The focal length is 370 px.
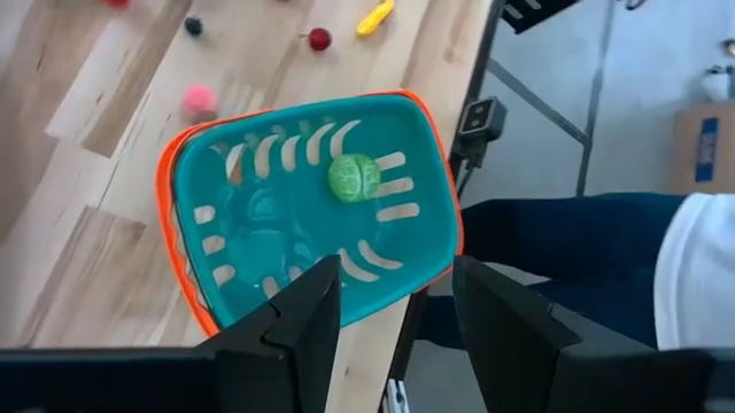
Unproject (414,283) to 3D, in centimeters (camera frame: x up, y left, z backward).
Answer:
(-6.1, -3.6, -30.6)

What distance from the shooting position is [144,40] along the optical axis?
31.1 cm

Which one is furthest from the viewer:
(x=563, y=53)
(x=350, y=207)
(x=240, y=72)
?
(x=563, y=53)

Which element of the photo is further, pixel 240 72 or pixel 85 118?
pixel 240 72

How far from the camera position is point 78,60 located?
0.29 meters

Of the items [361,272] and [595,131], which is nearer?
[361,272]

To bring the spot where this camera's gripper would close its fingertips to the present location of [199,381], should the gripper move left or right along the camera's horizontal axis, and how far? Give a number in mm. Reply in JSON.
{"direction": "left", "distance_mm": 27}

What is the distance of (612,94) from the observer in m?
2.33

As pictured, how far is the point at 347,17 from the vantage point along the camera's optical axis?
0.41m

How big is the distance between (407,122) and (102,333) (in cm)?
30.7

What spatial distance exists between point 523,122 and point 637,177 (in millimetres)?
1141

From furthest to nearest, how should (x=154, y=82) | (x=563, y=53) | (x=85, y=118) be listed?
(x=563, y=53) > (x=154, y=82) > (x=85, y=118)

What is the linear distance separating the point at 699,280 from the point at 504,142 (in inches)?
56.24

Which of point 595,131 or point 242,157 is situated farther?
point 595,131

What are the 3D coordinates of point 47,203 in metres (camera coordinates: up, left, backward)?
(0.005, 0.239, -0.273)

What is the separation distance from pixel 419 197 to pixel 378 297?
0.414ft

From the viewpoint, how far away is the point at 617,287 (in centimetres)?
52.9

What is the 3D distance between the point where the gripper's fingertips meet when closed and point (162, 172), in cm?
19.5

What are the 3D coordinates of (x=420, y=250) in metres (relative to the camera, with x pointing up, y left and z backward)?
(-0.040, -0.050, -0.367)

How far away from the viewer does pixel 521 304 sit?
74 millimetres

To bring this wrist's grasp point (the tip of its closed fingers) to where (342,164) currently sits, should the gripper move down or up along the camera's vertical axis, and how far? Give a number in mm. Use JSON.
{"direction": "up", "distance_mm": 64}

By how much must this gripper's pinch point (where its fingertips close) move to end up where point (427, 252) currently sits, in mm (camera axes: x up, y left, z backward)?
(-22, -45, -248)

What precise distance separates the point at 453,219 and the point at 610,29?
9.073 feet

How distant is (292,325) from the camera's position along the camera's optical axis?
6.5 centimetres

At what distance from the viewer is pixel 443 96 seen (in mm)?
472

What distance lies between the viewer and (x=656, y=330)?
1.500 ft

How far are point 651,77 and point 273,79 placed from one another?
316.4cm
